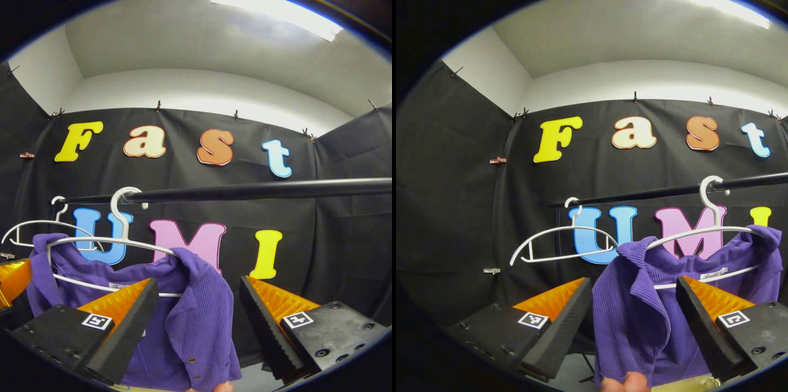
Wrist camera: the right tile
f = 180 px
Prompt: Need the camera-distance difference: the point at x=646, y=87 minus the point at x=722, y=159. [inches] No need to be exact.
Response: 12

Prompt: Could you check which is nearer to the camera, the point at x=526, y=234 or the point at x=513, y=101?
Response: point at x=526, y=234

Prompt: Depth to the point at x=572, y=211, please. [inches] No need to be exact.
Response: 35

